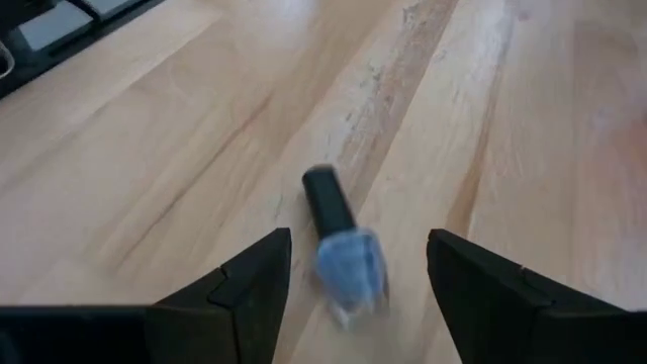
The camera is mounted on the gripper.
Measured along the approach axis, the fingertips are short of the black cap seen at column 329, row 202 by 26 millimetres.
In end-effector coordinates, the vertical delta from the gripper's pointing axis to the black cap seen at column 329, row 202 is 2 millimetres up.
The lateral shift required before the jaws line up with the black cap seen at column 329, row 202 is 9 millimetres to the left.
